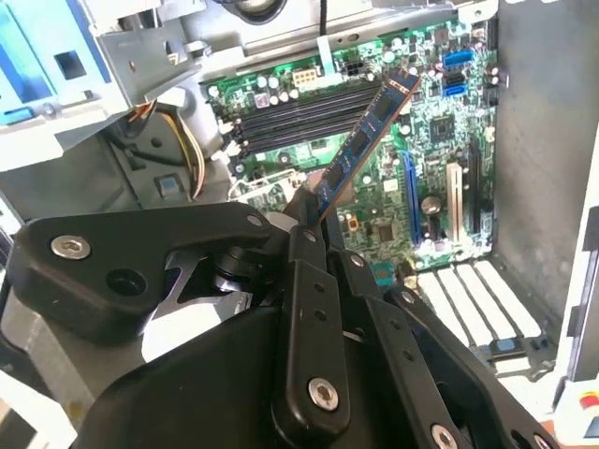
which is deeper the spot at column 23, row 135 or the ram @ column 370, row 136 the spot at column 23, row 135
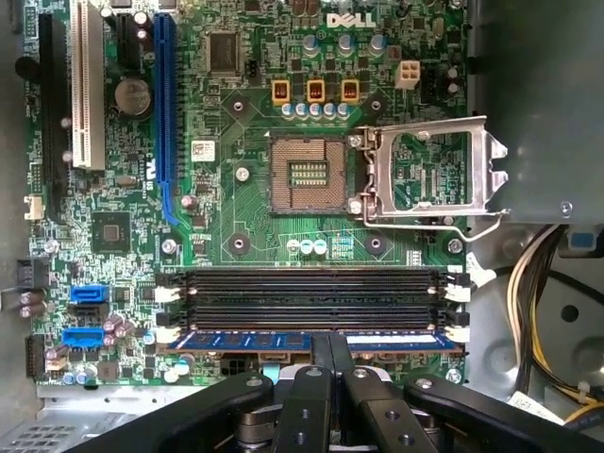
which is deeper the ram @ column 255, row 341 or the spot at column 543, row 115 the ram @ column 255, row 341
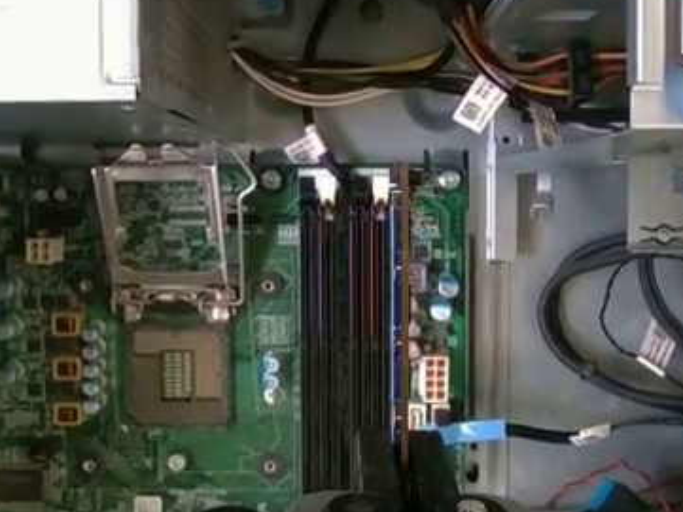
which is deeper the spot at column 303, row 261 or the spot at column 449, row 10 the spot at column 303, row 261
